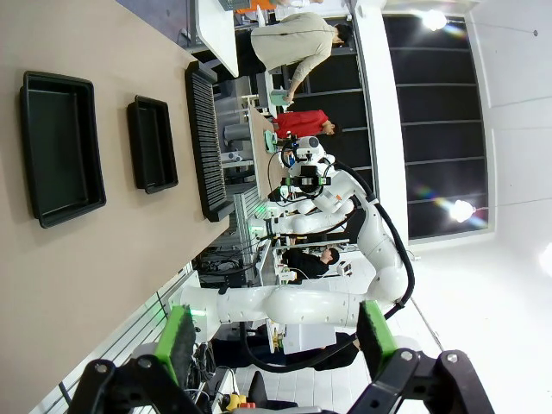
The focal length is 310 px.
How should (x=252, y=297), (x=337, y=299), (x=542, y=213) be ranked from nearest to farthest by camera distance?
(x=337, y=299), (x=252, y=297), (x=542, y=213)

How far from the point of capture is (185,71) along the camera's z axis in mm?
825

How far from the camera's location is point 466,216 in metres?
4.425

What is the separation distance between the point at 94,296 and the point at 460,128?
19.085 feet

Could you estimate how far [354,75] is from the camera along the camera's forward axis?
483.7cm

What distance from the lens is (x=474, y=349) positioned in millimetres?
2665

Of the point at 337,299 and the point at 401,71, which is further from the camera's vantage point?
the point at 401,71

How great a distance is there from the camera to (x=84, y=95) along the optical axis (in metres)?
0.375

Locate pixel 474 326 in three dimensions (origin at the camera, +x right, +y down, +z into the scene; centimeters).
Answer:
(236.9, 137.6, 300.5)

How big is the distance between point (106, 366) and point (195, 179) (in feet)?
2.656

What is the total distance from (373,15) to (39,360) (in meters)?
5.663

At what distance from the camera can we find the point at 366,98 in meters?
4.878

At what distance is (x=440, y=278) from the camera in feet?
13.883

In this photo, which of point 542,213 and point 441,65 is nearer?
point 542,213

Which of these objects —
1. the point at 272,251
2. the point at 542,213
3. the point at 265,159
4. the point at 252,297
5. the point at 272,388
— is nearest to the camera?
the point at 252,297

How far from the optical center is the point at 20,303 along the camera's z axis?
258 mm

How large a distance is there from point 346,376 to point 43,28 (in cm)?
344.2

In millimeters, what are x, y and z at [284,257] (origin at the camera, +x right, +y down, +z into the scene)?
(79, 470, 3143)

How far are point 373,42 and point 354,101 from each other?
108.5 cm

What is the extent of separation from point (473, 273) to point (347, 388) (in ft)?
9.041

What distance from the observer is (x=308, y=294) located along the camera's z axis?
0.872m

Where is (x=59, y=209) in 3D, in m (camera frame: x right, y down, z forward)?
(-0.291, -0.003, 0.346)
